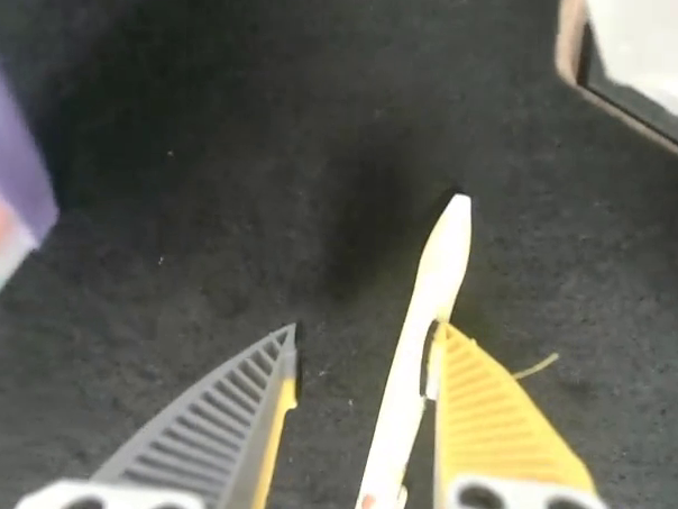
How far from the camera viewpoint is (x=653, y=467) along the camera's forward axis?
0.153m

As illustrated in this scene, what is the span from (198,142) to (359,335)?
7.6 cm

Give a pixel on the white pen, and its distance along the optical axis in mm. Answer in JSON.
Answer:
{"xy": [424, 319], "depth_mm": 150}

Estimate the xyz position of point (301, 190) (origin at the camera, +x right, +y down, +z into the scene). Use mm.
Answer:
(-11, -19, 149)

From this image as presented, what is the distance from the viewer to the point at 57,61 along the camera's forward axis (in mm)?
154

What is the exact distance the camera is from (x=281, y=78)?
143mm

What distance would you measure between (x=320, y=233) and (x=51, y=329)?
4.10 inches

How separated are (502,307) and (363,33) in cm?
8.7

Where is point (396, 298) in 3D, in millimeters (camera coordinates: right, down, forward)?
(17, 13, 152)

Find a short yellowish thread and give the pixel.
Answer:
[537,369]

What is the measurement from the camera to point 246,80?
145 millimetres

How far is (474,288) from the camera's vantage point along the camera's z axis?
0.490ft

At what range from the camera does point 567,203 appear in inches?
5.51

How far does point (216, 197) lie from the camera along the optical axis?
155mm

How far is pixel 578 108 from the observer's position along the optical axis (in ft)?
0.438

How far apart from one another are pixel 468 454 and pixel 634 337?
84 millimetres
